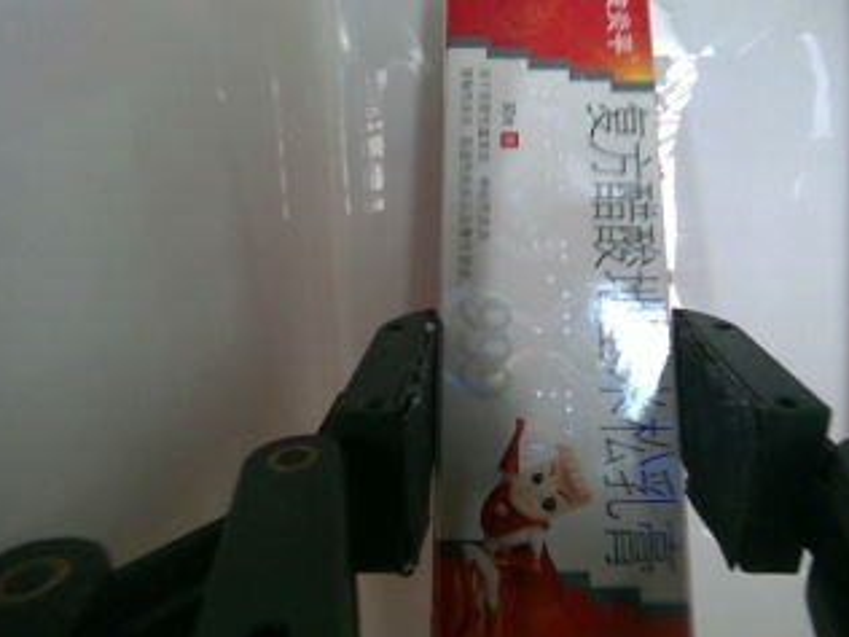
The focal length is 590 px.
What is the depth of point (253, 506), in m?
0.06
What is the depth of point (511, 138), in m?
0.10
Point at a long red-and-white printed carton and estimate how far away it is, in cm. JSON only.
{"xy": [554, 334], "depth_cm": 9.5}
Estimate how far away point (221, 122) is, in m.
0.14
